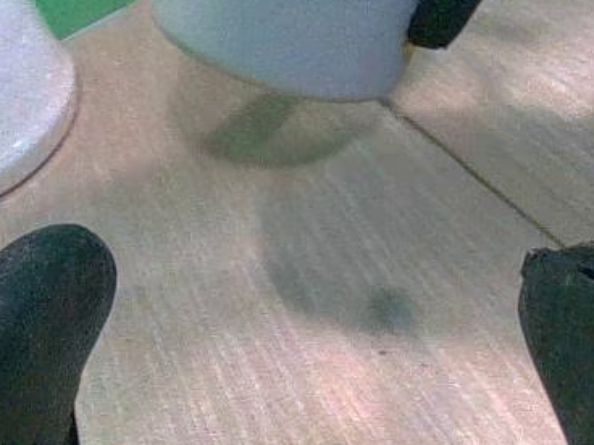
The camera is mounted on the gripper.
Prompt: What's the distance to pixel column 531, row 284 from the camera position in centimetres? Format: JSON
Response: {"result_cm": 10.0}

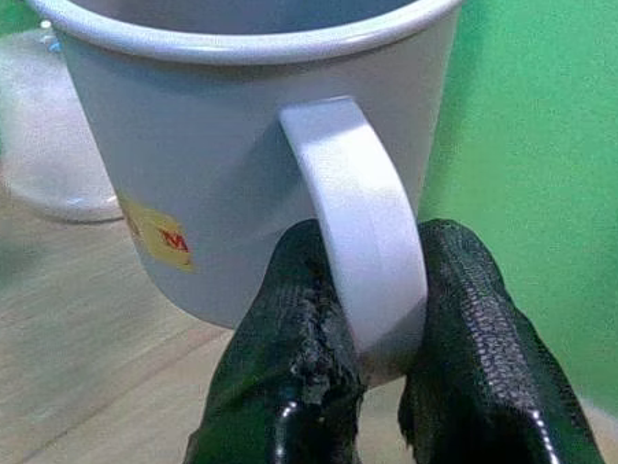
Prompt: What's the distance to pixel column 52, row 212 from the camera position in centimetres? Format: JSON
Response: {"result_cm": 35.3}

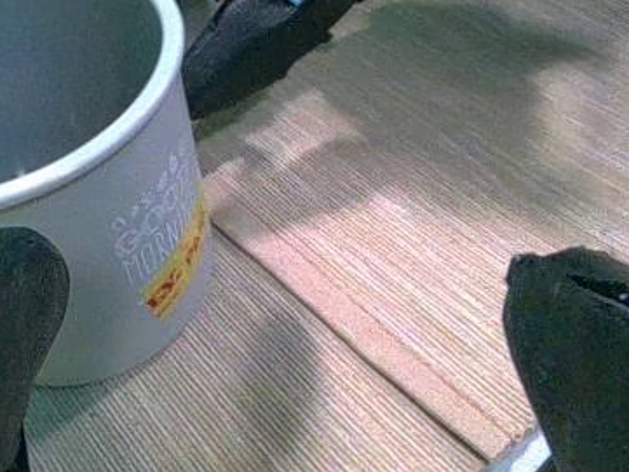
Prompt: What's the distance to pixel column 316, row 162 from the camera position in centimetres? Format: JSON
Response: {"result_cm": 23.7}

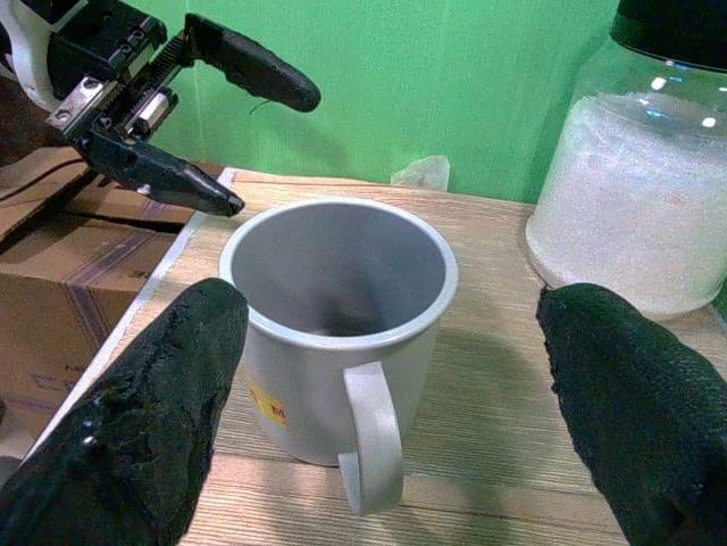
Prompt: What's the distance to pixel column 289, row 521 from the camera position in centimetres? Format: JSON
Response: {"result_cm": 17.4}

